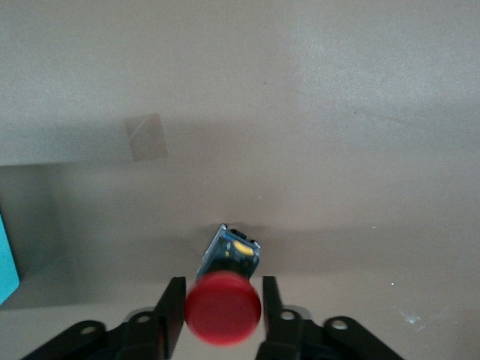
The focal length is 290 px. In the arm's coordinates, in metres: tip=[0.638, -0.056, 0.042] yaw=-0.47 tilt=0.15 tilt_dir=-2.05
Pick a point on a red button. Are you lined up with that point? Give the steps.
Red button: at (222, 310)
Where the gripper would land: (224, 293)
Offset right in the picture ≈ 0.000 m
Offset up in the picture ≈ 0.006 m (measured in the arm's xy plane; from this camera angle, the point appears below the landing spot)
Picture right, in the arm's axes = (cos(yaw), sin(yaw)) = (cos(-0.47), sin(-0.47)) = (0.892, -0.453)
Picture up, in the arm's axes = (-sin(yaw), cos(yaw)) = (0.453, 0.892)
Move = offset right × picture right + offset up × picture up = 0.000 × (0.892, -0.453) + 0.006 × (0.453, 0.892) = (0.003, 0.005) m
Target = tip + move = (0.638, -0.056) + (0.003, 0.005) = (0.641, -0.051) m
Length of the move = √(0.003² + 0.005²) = 0.006 m
Lined up (within 0.02 m)? 0.006 < 0.02, so yes
